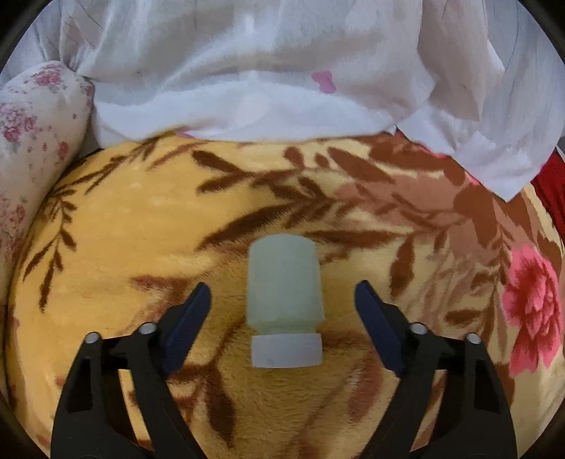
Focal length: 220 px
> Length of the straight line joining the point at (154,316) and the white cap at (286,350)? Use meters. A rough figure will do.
0.09 meters.
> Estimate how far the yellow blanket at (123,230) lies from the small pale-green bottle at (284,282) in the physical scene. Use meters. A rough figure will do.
0.17 meters.
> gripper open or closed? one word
Open
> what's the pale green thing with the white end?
It's a small bottle with a white cap.
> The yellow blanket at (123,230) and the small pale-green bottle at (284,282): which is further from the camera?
The yellow blanket.
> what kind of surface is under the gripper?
yellow fabric with brown leaf print
